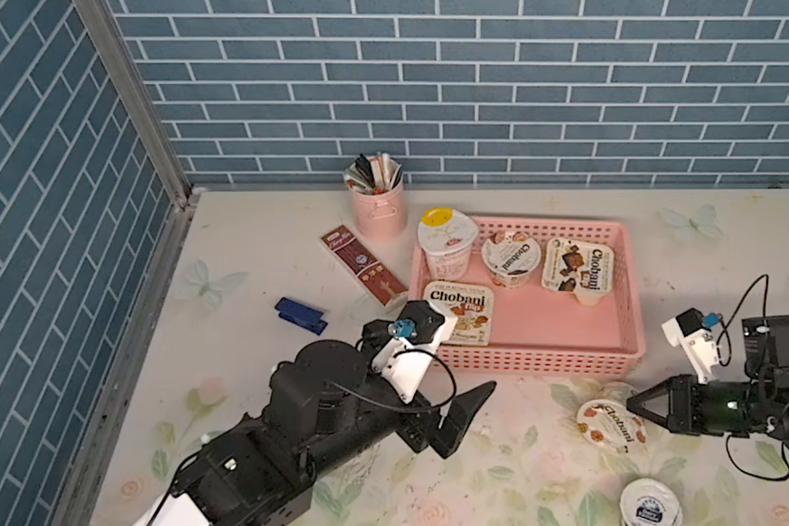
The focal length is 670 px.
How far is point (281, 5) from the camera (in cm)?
98.8
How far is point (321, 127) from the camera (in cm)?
116.1
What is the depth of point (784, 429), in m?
0.632
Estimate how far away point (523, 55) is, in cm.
105.6
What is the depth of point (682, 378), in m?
0.756
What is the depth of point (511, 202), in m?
1.224
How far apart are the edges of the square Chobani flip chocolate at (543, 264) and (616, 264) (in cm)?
11.7
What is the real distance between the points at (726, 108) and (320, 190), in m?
0.737
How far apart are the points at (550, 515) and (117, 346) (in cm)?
72.6
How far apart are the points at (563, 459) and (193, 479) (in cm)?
53.3
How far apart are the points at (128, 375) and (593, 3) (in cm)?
89.6
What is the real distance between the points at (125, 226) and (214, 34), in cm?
34.7
